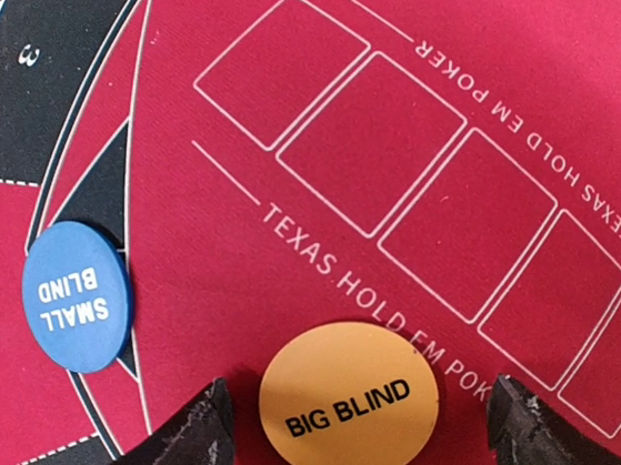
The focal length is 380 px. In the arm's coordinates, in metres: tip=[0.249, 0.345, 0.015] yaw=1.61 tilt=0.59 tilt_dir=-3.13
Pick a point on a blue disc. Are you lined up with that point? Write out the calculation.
Blue disc: at (78, 299)
Going straight down, the gripper lands at: (362, 403)
Offset right in the picture ≈ -0.087 m
Offset up in the picture ≈ 0.026 m
Picture right, in the arm's axes = (cos(yaw), sin(yaw)) = (cos(1.61), sin(1.61)) = (-0.039, 0.999)
Picture up, in the arm's axes = (-sin(yaw), cos(yaw)) = (-0.999, -0.039)
Move = offset right × picture right + offset up × picture up = -0.087 × (-0.039, 0.999) + 0.026 × (-0.999, -0.039) = (-0.023, -0.088) m
Target = tip + move = (0.249, 0.345) + (-0.023, -0.088) = (0.226, 0.257) m
Distance to move = √((-0.023)² + (-0.088)²) = 0.091 m
Lined up (within 0.02 m)? 0.091 ≥ 0.02, so no
